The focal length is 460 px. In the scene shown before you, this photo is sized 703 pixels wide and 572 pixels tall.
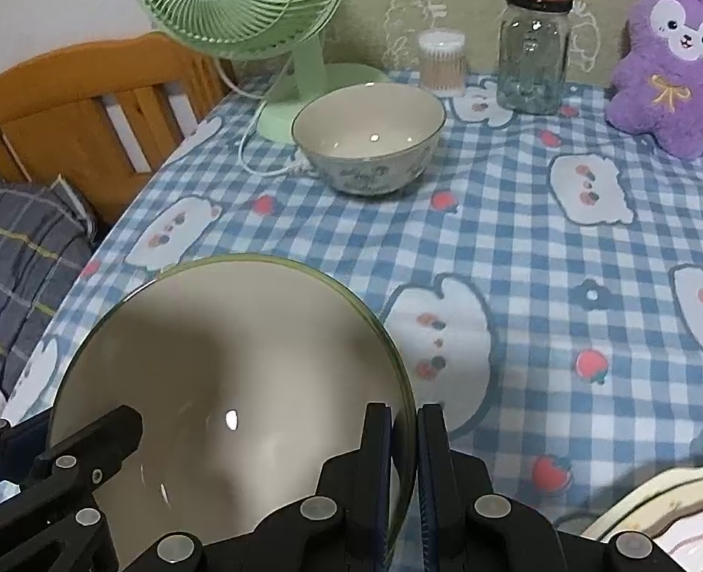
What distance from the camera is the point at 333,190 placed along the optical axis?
41.1 cm

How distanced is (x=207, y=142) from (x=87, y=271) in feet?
0.674

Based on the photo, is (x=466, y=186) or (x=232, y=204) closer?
(x=466, y=186)

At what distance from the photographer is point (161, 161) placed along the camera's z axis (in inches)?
30.43

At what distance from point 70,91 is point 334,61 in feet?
1.688

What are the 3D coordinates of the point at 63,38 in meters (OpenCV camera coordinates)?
(-0.528, -0.442, 0.605)

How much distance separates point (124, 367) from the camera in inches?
6.15

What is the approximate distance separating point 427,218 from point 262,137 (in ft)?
0.780

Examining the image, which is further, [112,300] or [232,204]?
[232,204]

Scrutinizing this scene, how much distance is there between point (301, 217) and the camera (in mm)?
392

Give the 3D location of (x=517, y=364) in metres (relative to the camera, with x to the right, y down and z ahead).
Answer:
(0.105, 0.050, 0.273)

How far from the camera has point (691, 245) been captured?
0.310m

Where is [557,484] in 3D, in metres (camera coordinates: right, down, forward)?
(0.115, 0.113, 0.221)

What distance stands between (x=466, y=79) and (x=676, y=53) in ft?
0.867

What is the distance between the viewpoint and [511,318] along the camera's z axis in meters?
0.297

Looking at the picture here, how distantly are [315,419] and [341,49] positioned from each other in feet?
1.770

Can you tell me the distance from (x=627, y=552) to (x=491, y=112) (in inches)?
19.18

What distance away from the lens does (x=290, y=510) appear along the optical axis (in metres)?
0.077

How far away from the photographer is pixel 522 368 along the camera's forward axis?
0.890 feet

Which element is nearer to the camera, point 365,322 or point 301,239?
point 365,322

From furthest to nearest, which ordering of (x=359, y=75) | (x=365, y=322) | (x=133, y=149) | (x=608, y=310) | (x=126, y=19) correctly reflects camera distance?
(x=133, y=149), (x=126, y=19), (x=359, y=75), (x=608, y=310), (x=365, y=322)

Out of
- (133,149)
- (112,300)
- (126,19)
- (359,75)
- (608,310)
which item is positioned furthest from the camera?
(133,149)

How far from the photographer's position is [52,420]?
13.2 centimetres
